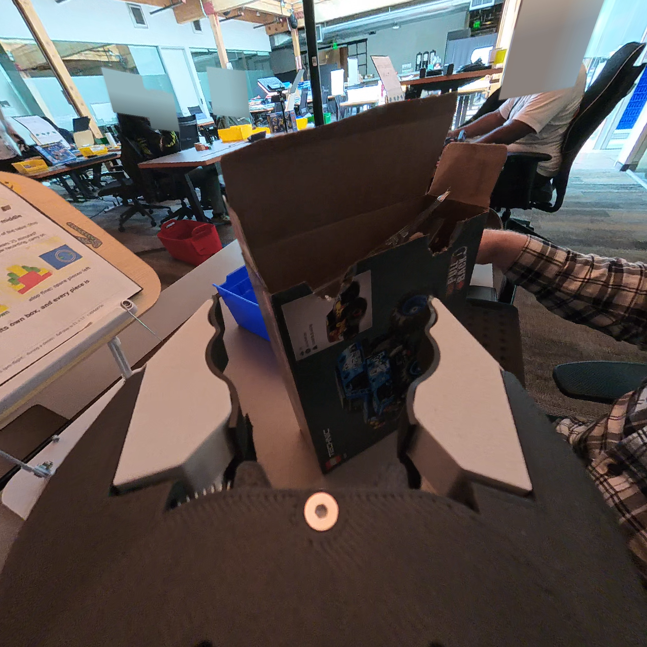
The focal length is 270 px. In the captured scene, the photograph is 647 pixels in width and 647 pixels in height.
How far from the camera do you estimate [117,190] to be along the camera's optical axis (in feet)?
10.23

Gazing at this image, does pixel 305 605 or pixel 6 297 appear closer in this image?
pixel 305 605

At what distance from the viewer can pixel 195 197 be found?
7.771 ft

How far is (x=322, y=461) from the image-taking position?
1.008 feet

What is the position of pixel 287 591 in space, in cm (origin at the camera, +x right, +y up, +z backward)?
(-0.5, -4.0, -4.0)

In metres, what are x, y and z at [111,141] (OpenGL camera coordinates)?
(-3.231, 2.778, -4.141)

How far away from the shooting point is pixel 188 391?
0.08 m

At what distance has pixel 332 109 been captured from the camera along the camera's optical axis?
4997 millimetres

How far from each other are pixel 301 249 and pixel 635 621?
0.716 feet

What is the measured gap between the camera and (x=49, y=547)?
4.8cm

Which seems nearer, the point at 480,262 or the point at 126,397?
the point at 126,397

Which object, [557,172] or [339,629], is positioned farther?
[557,172]

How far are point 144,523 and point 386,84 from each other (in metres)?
2.40

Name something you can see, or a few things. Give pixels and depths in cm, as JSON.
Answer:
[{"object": "dark toy-set box", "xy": [353, 357], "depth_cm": 23.4}, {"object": "picture instruction board", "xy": [52, 273], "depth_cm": 31.0}, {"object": "grey table", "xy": [269, 402], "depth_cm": 41.3}]

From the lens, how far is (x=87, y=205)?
4587mm

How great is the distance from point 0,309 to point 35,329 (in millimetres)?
34

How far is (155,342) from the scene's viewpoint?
1.805 feet

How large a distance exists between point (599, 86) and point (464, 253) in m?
2.01
